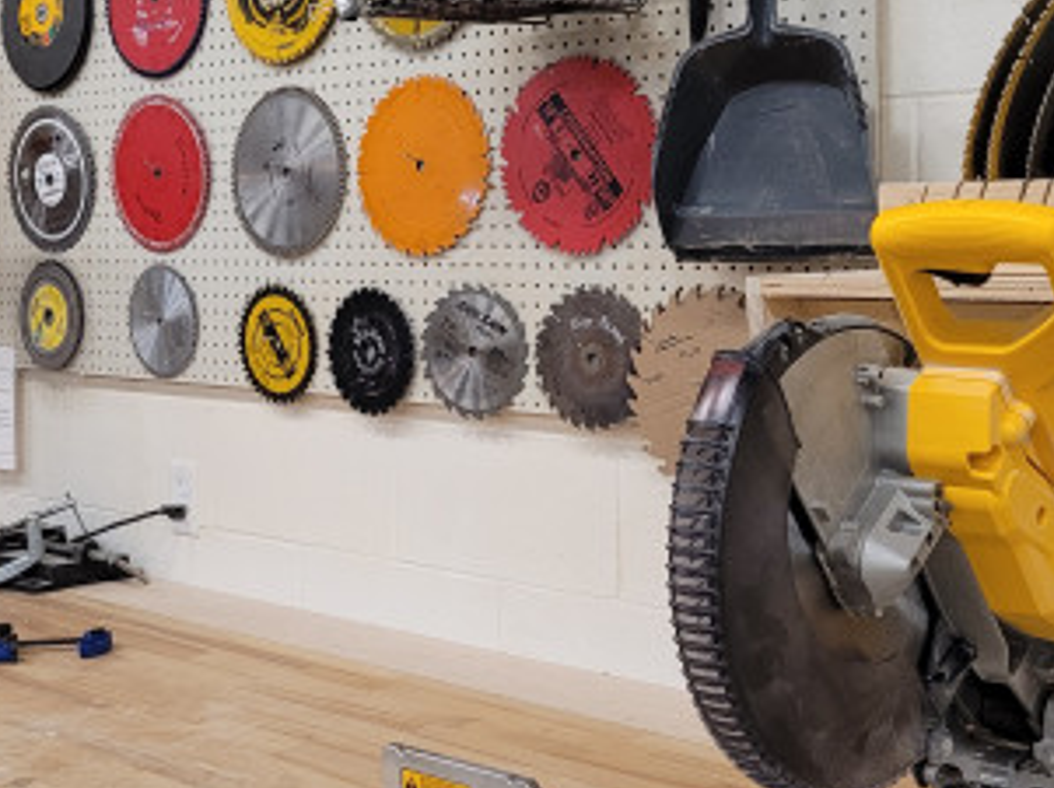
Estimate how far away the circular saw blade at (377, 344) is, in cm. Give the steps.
Edge pixels: (371, 287), (371, 416)
Physical span ≈ 17.1 cm
Apparent span = 416 - 287 = 129 px
Focal length ≈ 1640 px
Distance = focal length × physical span / apparent span = 1640 × 17.1 / 129 = 217.4 cm
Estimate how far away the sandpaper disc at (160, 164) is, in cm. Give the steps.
Edge pixels: (158, 94), (158, 254)
Physical span ≈ 24.3 cm
Apparent span = 254 - 94 = 160 px
Distance = focal length × physical span / apparent span = 1640 × 24.3 / 160 = 249.1 cm
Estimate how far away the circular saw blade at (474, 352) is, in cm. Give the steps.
Edge pixels: (474, 284), (474, 419)
Physical span ≈ 16.8 cm
Apparent span = 419 - 284 = 135 px
Distance = focal length × physical span / apparent span = 1640 × 16.8 / 135 = 204.1 cm
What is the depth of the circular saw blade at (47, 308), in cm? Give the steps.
Edge pixels: (52, 259), (52, 371)
Physical span ≈ 18.3 cm
Apparent span = 371 - 259 = 112 px
Distance = focal length × physical span / apparent span = 1640 × 18.3 / 112 = 268.0 cm
